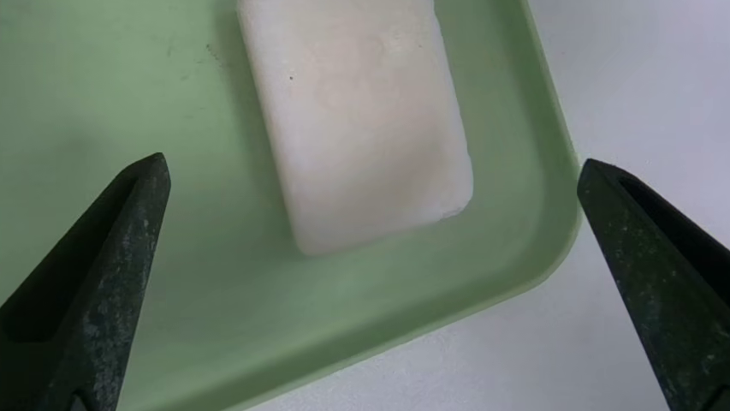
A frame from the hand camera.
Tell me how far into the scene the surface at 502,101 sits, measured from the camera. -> 21.0 cm
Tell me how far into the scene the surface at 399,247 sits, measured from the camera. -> 20.2 cm
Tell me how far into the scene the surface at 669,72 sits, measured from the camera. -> 22.9 cm
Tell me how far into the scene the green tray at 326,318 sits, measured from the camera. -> 19.6 cm
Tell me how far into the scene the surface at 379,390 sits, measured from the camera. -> 20.3 cm
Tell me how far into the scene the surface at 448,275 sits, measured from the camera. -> 20.7 cm
